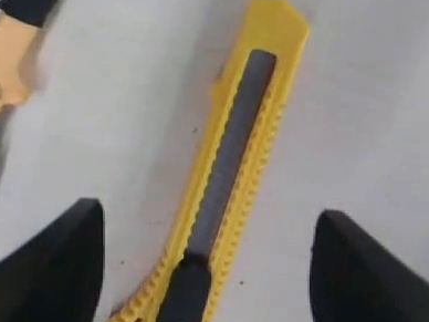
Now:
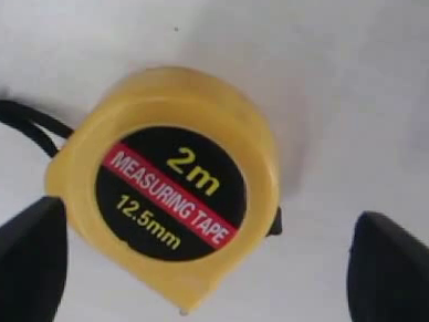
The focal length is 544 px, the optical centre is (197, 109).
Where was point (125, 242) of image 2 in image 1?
out of view
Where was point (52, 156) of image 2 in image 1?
out of view
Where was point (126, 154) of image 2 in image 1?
out of view
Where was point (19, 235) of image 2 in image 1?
on the gripper
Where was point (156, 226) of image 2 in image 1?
out of view
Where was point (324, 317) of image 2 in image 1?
out of view
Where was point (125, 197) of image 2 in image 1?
out of view
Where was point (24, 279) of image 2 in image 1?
on the gripper
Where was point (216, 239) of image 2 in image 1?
out of view
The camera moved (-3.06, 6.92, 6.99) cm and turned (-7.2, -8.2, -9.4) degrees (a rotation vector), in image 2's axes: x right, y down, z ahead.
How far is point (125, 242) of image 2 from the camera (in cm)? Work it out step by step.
Match in image 1: out of view, so can't triangulate
Estimated depth ≈ 15.2 cm
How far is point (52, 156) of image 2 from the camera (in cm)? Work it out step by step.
Match in image 1: out of view, so can't triangulate
Estimated depth ≈ 15.5 cm
